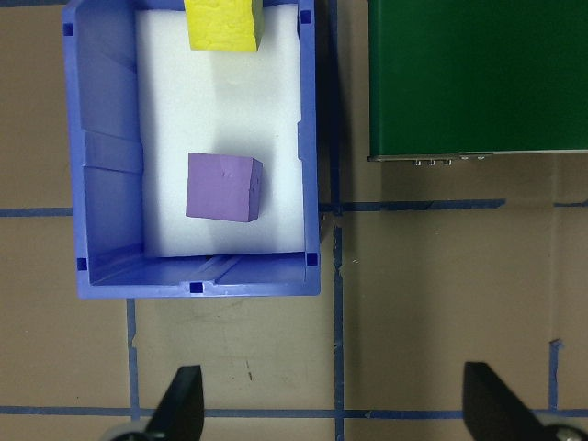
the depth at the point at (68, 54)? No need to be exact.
~338 millimetres
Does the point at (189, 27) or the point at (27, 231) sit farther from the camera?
The point at (27, 231)
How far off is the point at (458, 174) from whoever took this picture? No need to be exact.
~458 millimetres
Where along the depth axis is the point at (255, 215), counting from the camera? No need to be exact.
~422 millimetres
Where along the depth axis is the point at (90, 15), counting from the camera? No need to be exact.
~357 millimetres
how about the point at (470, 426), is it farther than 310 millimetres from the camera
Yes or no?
No
